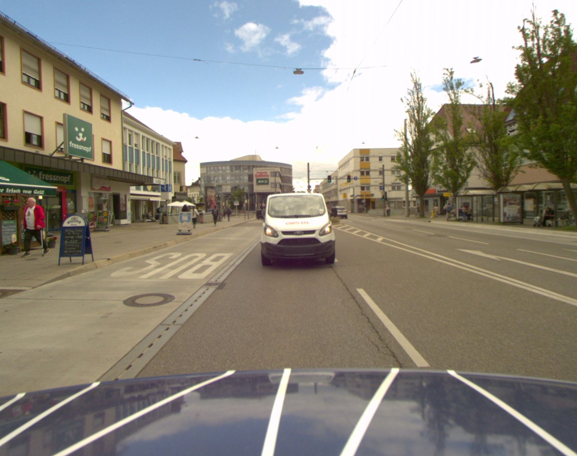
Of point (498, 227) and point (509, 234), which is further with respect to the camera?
point (498, 227)

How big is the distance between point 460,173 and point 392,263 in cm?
2578

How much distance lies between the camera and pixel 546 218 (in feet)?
65.0

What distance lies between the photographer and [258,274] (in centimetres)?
813

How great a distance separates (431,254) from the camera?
9909mm

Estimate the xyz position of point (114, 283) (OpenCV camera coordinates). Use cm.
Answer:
(-388, 122, 719)

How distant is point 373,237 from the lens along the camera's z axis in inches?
614

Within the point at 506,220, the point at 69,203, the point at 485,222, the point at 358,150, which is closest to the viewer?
the point at 69,203

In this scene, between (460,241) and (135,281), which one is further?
(460,241)

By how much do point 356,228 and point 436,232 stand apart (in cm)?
510

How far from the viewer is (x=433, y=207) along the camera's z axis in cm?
4564

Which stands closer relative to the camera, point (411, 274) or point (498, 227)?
point (411, 274)

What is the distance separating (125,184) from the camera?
935 inches

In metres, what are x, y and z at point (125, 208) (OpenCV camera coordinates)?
(-12.31, -1.55, 24.06)

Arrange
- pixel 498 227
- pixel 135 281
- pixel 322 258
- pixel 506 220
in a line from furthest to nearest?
pixel 506 220 → pixel 498 227 → pixel 322 258 → pixel 135 281

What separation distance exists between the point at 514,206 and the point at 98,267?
2547cm

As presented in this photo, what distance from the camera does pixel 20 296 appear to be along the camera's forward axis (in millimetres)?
5980

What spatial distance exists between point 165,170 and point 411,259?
35783mm

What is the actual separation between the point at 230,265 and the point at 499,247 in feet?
31.6

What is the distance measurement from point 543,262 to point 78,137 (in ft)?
65.3

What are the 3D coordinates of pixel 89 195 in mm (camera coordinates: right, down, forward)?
(-12408, -2033, 19772)

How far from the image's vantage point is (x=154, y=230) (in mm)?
20732

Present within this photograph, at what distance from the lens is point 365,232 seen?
60.4 feet
